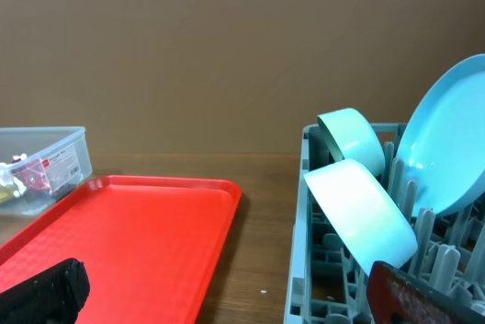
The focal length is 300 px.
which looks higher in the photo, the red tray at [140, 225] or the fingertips the red tray at [140, 225]
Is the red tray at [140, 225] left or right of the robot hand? left
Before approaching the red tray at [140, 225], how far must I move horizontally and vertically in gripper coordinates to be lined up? left 12.5 centimetres and down 19.1 centimetres
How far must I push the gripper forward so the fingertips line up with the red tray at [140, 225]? 28.7 centimetres
